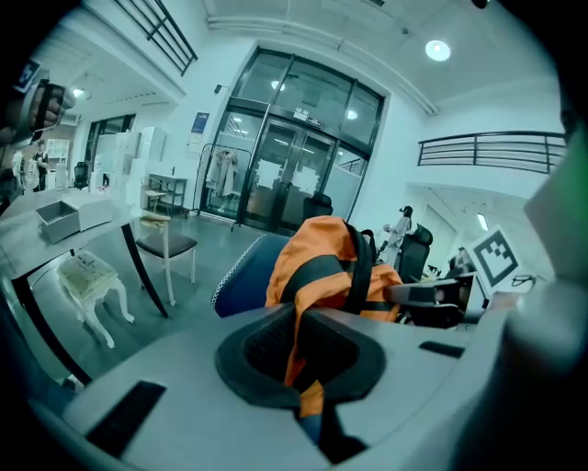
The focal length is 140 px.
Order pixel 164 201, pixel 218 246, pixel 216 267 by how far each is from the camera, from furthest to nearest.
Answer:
pixel 164 201 → pixel 218 246 → pixel 216 267

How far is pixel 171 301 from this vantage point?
30.82 inches

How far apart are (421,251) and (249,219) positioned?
308.9cm

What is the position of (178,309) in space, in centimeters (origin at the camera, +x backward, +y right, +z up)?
(-78.7, -84.2, -54.9)

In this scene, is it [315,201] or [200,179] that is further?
[200,179]

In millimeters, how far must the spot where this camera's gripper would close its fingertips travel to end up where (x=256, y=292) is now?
316

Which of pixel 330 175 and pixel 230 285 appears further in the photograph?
pixel 330 175

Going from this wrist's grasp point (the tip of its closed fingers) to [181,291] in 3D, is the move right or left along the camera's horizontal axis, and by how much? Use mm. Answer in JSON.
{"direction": "left", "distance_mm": 944}

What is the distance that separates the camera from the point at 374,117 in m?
2.724

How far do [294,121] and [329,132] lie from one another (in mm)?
806

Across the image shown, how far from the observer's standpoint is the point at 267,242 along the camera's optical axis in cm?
40.5

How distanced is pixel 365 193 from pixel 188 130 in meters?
4.078

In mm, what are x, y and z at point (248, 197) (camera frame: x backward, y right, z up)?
(-2931, -967, 843)

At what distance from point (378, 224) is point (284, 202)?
230.6cm

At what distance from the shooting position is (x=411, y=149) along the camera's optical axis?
2.645 m

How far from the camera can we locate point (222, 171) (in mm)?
2301

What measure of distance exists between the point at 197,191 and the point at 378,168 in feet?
13.312

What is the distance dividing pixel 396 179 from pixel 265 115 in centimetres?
338.7

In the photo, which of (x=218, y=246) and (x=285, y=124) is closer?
(x=218, y=246)

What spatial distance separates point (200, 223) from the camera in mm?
2405

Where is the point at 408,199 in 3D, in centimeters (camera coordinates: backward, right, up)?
(-300.5, 307.6, 96.7)

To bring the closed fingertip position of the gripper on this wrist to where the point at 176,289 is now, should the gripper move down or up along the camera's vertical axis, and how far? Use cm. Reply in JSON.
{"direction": "down", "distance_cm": 40.3}

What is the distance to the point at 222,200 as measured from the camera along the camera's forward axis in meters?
2.913

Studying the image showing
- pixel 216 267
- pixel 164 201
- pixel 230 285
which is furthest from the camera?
pixel 164 201

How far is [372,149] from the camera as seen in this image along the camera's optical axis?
9.416 ft

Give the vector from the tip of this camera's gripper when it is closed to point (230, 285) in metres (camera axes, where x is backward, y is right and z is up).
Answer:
(-0.225, -0.171, -0.078)

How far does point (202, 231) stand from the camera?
2.112 meters
